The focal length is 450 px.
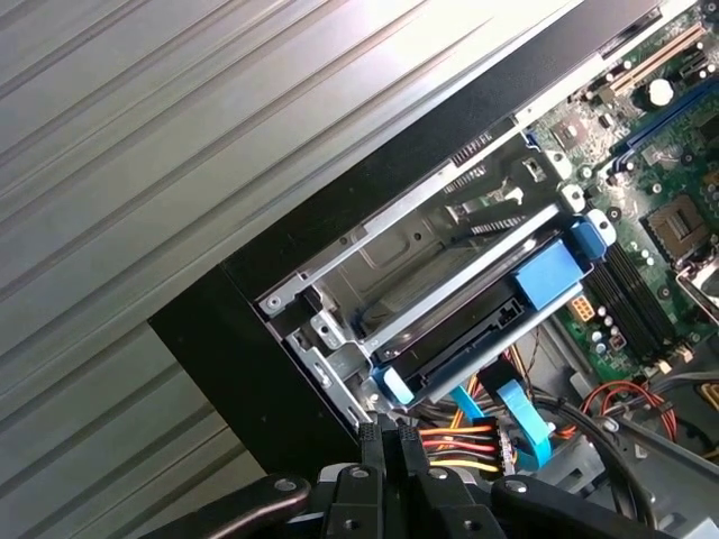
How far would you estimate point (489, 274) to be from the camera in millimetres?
200

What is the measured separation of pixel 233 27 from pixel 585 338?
366 millimetres

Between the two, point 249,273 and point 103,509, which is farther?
point 103,509

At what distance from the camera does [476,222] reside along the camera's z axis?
31.3 cm

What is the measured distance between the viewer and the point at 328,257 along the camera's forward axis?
17.8cm

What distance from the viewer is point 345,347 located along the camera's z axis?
0.196 m

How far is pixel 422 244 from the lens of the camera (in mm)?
350

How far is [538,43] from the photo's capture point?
0.176m

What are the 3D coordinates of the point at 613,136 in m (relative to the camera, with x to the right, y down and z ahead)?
(0.200, -0.109, 0.346)

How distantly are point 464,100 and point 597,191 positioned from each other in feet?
0.730

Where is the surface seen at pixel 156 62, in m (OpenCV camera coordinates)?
(-0.154, -0.162, 0.334)

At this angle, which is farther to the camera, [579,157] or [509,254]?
[579,157]

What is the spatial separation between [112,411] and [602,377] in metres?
0.386

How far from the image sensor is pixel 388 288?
34.7 centimetres

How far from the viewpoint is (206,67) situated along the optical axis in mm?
337

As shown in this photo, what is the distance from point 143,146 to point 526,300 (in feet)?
0.972

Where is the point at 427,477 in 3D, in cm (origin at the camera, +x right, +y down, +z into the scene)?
(1.7, 5.0, 11.0)

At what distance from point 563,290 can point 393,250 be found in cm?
16.6

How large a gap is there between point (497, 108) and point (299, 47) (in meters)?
0.225

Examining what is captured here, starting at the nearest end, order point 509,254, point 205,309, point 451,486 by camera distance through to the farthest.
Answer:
point 451,486 → point 205,309 → point 509,254

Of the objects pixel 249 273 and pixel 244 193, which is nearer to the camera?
pixel 249 273

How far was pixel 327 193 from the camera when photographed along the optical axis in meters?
0.171

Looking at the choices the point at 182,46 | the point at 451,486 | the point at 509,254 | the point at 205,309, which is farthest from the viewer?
the point at 182,46
